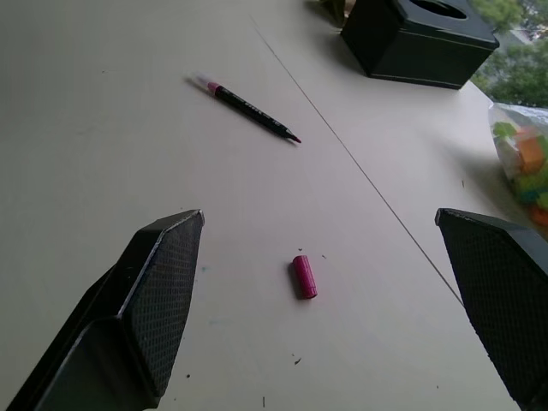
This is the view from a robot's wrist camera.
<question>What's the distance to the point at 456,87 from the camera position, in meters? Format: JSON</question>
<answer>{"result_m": 0.552}</answer>
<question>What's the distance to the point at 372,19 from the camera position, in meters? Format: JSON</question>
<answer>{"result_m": 0.454}</answer>
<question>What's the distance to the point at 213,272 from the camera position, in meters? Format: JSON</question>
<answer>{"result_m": 0.233}</answer>
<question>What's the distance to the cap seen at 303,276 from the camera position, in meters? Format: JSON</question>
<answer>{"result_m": 0.246}</answer>
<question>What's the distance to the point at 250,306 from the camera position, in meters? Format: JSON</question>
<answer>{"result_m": 0.228}</answer>
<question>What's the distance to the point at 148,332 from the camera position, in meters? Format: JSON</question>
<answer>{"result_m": 0.065}</answer>
